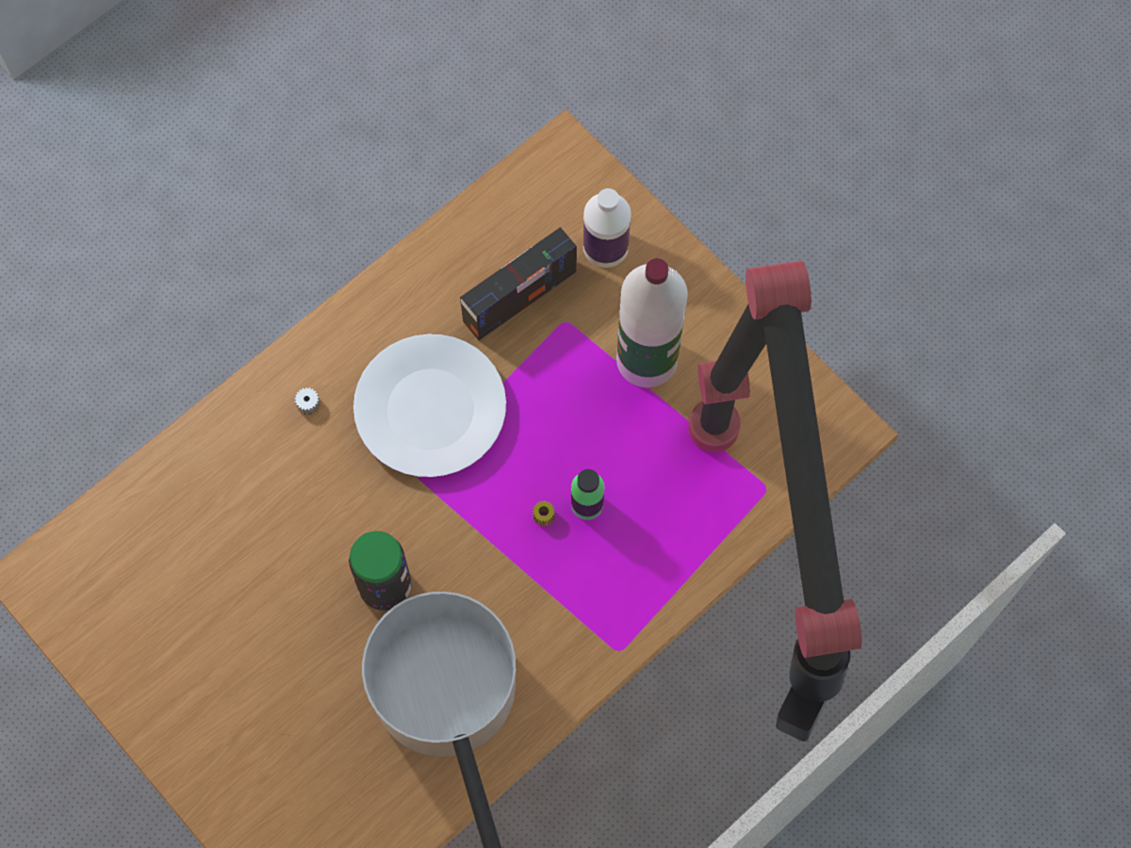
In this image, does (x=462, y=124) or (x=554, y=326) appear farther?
(x=462, y=124)

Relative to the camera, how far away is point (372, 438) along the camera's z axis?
2.767 m

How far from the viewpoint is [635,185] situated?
115.11 inches

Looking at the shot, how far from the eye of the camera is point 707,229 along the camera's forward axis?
356.2cm

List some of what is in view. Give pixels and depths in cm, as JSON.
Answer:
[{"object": "box", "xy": [518, 284], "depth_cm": 277.0}, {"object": "gear", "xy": [544, 508], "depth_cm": 273.7}]

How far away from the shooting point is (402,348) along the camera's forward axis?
2.813 metres

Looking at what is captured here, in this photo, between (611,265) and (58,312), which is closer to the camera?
(611,265)

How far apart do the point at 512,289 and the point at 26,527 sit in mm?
1099

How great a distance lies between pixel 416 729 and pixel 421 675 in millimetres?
75

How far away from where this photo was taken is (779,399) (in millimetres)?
2087

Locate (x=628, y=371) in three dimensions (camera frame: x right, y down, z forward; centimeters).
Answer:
(8.9, -7.4, 278.4)

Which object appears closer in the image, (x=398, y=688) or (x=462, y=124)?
(x=398, y=688)

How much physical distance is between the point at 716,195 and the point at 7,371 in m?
1.304

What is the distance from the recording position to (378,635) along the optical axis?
2603 millimetres

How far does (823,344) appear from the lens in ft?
11.435

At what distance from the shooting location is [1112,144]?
3623 millimetres

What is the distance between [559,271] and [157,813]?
1.137 m

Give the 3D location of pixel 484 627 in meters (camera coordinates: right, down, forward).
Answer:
(-0.110, 0.278, 2.678)
